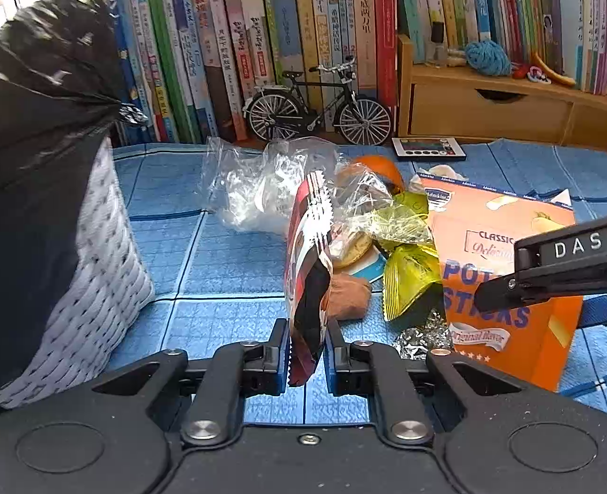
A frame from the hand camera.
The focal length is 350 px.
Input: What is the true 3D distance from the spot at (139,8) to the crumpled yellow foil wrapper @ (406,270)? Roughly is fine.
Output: Roughly 39 centimeters
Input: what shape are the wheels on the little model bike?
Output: round, like circles
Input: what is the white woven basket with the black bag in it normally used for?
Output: it's normally used for collecting trash.
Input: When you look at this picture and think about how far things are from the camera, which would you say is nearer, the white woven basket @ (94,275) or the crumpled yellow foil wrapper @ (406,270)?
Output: The white woven basket
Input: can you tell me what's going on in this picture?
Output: a gripper is holding a shiny wrapper over a table with a blue cloth, with snack packaging, a lined basket, a small model bicycle and rows of books around it.
